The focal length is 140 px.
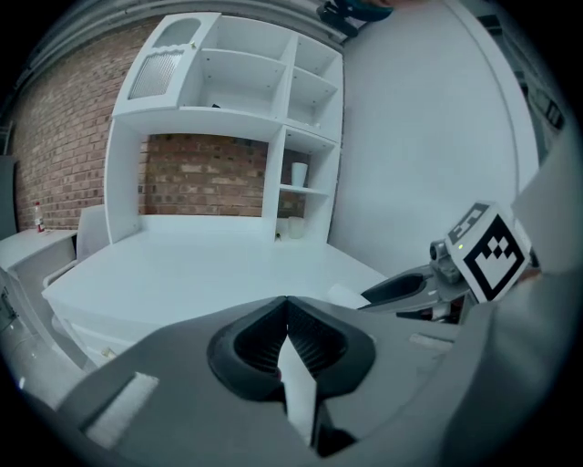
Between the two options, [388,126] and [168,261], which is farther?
[388,126]

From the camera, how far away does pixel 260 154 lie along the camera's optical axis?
75.8cm

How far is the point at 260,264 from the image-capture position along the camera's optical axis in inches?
16.14

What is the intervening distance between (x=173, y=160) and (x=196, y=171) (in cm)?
15.1

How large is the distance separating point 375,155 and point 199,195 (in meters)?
1.11

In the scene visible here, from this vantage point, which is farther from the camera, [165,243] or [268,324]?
[165,243]

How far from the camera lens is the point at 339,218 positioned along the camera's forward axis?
3.513 ft

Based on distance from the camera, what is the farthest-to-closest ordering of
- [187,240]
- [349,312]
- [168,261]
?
[187,240]
[168,261]
[349,312]

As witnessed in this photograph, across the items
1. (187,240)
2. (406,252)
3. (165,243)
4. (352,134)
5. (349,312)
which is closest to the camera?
(349,312)

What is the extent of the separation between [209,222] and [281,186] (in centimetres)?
43.2

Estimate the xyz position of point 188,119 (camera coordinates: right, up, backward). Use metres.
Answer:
(-0.412, 0.454, -0.383)

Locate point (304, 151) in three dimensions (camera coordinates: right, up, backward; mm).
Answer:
(84, 467, -739)

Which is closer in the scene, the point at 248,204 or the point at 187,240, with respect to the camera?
the point at 187,240

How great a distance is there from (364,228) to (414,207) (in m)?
0.35

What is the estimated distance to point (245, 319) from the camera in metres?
0.07

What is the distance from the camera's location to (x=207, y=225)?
670 millimetres

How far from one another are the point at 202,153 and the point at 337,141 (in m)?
0.72

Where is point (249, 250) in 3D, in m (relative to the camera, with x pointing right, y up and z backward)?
(-0.156, -0.072, -0.507)

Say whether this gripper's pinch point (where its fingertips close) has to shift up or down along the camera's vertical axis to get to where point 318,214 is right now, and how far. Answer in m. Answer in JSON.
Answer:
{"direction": "up", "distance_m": 0.144}

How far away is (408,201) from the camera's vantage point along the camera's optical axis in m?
0.60

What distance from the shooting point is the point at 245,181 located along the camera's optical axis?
769 mm

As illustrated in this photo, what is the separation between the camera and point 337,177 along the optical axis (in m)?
1.05

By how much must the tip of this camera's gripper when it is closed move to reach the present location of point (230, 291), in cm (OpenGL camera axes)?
(-14.0, -7.8, -16.4)

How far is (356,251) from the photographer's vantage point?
0.93 metres

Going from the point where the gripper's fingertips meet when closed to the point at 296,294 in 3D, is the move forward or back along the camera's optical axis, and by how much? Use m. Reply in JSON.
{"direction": "forward", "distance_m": 0.186}

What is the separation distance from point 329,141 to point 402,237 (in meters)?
0.64

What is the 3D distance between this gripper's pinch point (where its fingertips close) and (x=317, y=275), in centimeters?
29.8
